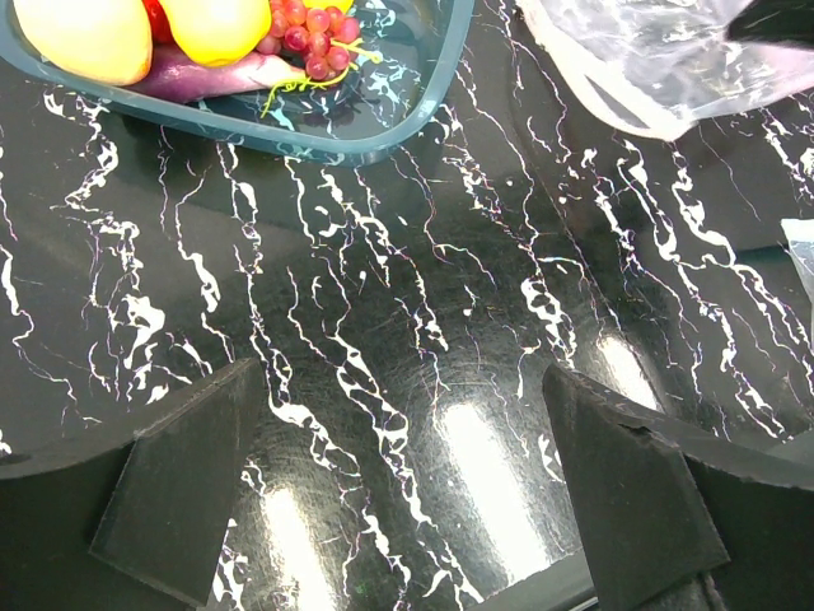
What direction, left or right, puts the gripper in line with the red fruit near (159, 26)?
It's left for the red fruit near (159, 26).

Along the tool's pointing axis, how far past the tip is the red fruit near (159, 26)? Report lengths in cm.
Estimated 33 cm.

